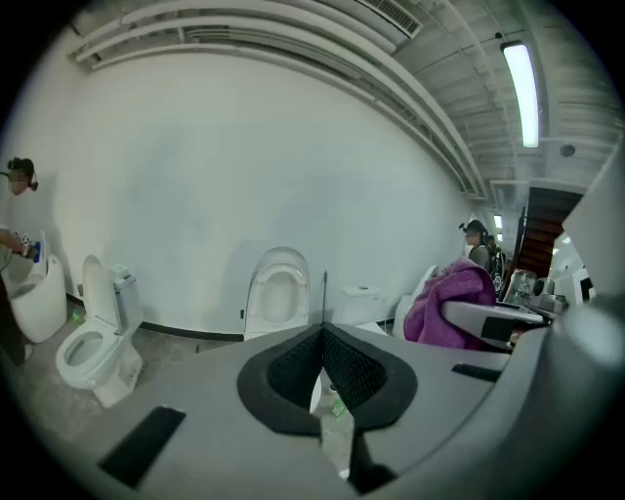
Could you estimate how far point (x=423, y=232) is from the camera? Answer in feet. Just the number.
6.4
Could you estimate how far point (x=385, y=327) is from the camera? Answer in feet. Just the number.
6.4
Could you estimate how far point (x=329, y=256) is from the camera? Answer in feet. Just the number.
4.7
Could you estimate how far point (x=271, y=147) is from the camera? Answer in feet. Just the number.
3.4
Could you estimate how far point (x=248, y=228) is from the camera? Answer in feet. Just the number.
3.7
